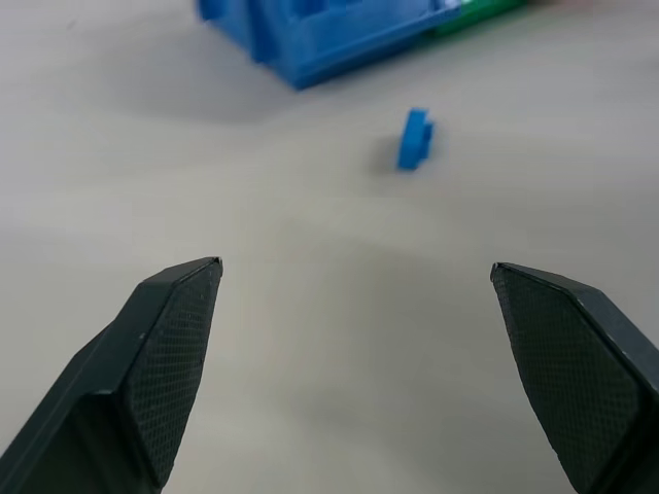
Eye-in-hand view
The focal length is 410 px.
**Question:** depth from camera for pixel 141,307
**Answer:** about 0.068m

**Question:** depth from camera for pixel 342,412
**Answer:** about 0.105m

**Question:** depth from camera for pixel 149,421
**Answer:** about 0.062m

**Question:** depth from camera for pixel 115,323
**Answer:** about 0.065m

**Question:** depth from camera for pixel 622,316
**Answer:** about 0.068m

**Question:** depth from camera for pixel 211,27
**Answer:** about 0.320m

